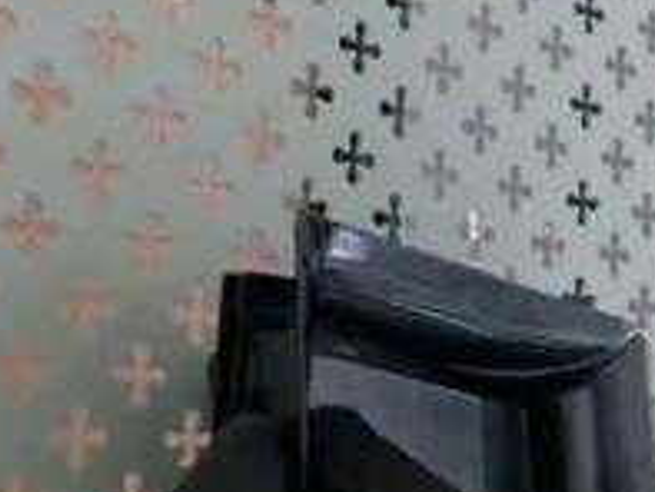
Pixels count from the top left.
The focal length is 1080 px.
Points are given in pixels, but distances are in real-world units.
Q: distance between the point at <4, 101> and the point at <490, 64>? Tell me briefly.
A: approx 3.1 inches
Q: how far away is the point at <187, 420> from the point at <128, 397>
Answer in a sentence.
A: They're about 0.4 inches apart.
Q: How far away does the point at <4, 101> sit from the point where this was shot? Answer in a sentence.
A: The camera is 4.7 inches from the point at <4, 101>.
Q: How much extra depth does the point at <603, 34> have over the point at <128, 397>? Answer in a sentence.
A: The point at <603, 34> is farther by 2.3 inches.
Q: Distance from camera to the point at <490, 64>: does it exceed 2.9 inches? True or false?
A: true
Q: Ranking the point at <88, 403> and the point at <526, 124> by distance from the camera, which comes out farther? Tell me briefly.
A: Farther: the point at <526, 124>
